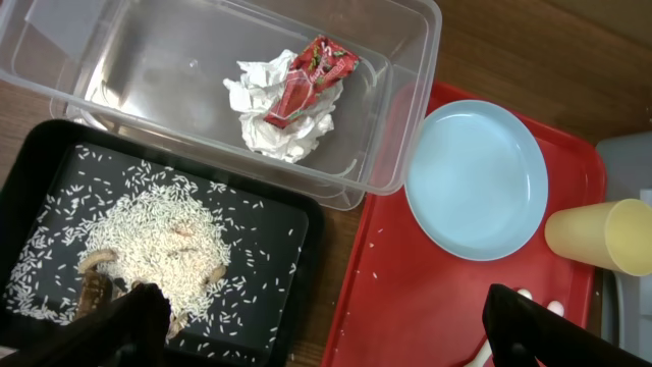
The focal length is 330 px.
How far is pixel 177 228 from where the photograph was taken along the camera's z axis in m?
0.324

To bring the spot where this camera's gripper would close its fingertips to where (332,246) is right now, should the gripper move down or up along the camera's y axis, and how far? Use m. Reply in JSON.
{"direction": "down", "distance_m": 0.032}

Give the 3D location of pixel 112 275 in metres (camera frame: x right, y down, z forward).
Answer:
(-0.200, 0.085, 0.307)

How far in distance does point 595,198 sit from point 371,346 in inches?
13.46

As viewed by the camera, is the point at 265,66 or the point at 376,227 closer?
the point at 265,66

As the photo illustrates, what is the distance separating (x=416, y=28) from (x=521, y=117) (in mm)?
193

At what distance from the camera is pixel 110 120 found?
1.059ft

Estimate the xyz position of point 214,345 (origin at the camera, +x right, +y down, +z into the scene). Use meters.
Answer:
(-0.108, 0.155, 0.317)

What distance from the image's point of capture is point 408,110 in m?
0.304

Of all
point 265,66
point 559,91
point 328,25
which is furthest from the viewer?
point 559,91

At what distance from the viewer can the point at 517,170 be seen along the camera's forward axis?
40.5cm

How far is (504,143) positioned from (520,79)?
0.319 ft

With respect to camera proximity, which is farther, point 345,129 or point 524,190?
point 524,190

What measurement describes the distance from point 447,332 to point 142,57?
0.441m

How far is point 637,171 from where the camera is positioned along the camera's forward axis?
0.407 m

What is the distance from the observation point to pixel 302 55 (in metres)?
0.342

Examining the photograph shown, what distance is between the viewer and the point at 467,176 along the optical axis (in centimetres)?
39.3

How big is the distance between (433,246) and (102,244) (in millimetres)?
340

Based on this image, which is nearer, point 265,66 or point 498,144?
point 265,66

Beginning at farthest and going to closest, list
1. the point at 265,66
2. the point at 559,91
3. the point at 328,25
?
the point at 559,91 → the point at 328,25 → the point at 265,66

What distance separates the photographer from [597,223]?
0.336m

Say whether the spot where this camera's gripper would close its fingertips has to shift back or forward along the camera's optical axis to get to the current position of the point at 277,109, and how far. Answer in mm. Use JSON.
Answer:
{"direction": "forward", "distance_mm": 217}

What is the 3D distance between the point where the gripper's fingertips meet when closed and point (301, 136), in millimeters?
232

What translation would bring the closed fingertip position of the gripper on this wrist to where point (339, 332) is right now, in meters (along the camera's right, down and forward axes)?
(0.015, 0.120, 0.248)

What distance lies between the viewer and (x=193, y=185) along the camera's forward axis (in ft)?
1.092

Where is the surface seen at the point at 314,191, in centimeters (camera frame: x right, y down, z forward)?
(-1.3, 0.7, 35.5)

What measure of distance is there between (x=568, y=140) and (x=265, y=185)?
38.5 cm
